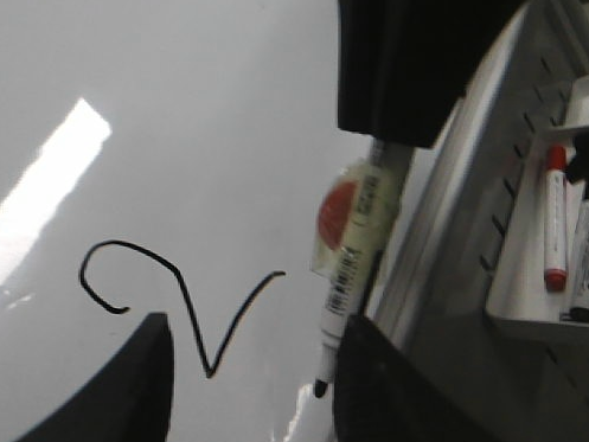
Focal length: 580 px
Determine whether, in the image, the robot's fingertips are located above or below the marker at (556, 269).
Below.
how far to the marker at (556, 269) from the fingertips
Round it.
0.38 m.
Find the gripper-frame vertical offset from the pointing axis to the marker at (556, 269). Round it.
Down: 0.13 m.
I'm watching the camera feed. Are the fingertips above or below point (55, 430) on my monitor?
Above.
